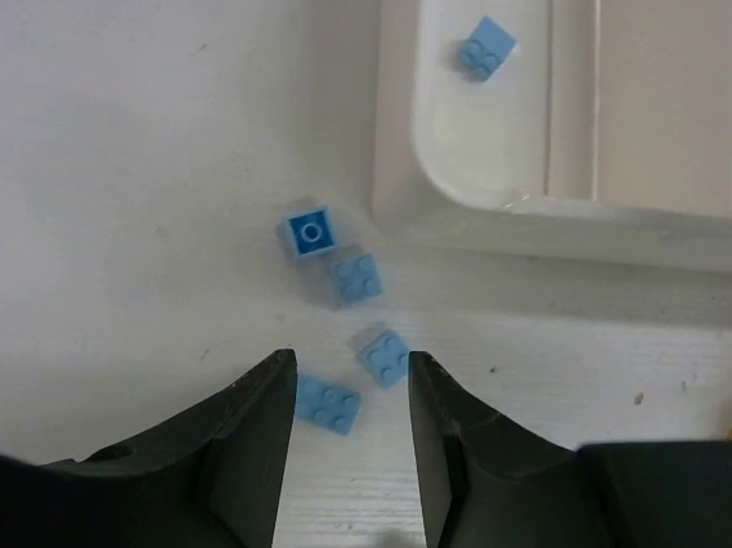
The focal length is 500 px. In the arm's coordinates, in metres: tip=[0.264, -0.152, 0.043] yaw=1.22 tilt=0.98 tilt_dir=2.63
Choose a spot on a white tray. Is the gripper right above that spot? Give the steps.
White tray: pixel (609, 146)
Going straight down, the gripper lands at: (339, 358)
Offset right in the image: about 0.114 m
Offset up in the image: about 0.088 m
Image right, in the arm's axes = (cos(yaw), sin(yaw)) = (cos(1.22), sin(1.22)) = (0.344, 0.939)
Image up, in the arm's axes = (-sin(yaw), cos(yaw)) = (-0.939, 0.344)
Move = offset right * image right + offset up * image up = 0.114 * (0.344, 0.939) + 0.088 * (-0.939, 0.344) = (-0.043, 0.137) m
New position = tip + move = (0.264, -0.152) + (-0.043, 0.137) = (0.221, -0.015) m
Length of the move = sqrt((-0.043)^2 + 0.137^2) = 0.144 m
Lined up (within 0.02 m)? 0.144 >= 0.02, so no
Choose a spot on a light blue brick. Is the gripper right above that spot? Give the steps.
Light blue brick: pixel (356, 281)
Going straight down, the gripper lands at: (339, 358)
Offset right in the image: about 0.005 m
Offset up in the image: about 0.027 m
Image right, in the arm's axes = (cos(yaw), sin(yaw)) = (cos(1.22), sin(1.22)) = (0.344, 0.939)
Image up, in the arm's axes = (-sin(yaw), cos(yaw)) = (-0.939, 0.344)
Move = offset right * image right + offset up * image up = 0.005 * (0.344, 0.939) + 0.027 * (-0.939, 0.344) = (-0.024, 0.014) m
New position = tip + move = (0.264, -0.152) + (-0.024, 0.014) = (0.240, -0.138) m
Length of the move = sqrt((-0.024)^2 + 0.014^2) = 0.028 m
Lined up (within 0.02 m)? 0.028 >= 0.02, so no
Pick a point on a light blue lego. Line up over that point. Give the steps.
Light blue lego: pixel (328, 405)
Going straight down, the gripper lands at: (339, 358)
Offset right in the image: about -0.004 m
Offset up in the image: about -0.018 m
Image right, in the arm's axes = (cos(yaw), sin(yaw)) = (cos(1.22), sin(1.22)) = (0.344, 0.939)
Image up, in the arm's axes = (-sin(yaw), cos(yaw)) = (-0.939, 0.344)
Move = offset right * image right + offset up * image up = -0.004 * (0.344, 0.939) + (-0.018) * (-0.939, 0.344) = (0.016, -0.010) m
New position = tip + move = (0.264, -0.152) + (0.016, -0.010) = (0.280, -0.162) m
Length of the move = sqrt(0.016^2 + (-0.010)^2) = 0.019 m
Lined up to begin with (within 0.02 m)? 0.019 < 0.02, so yes
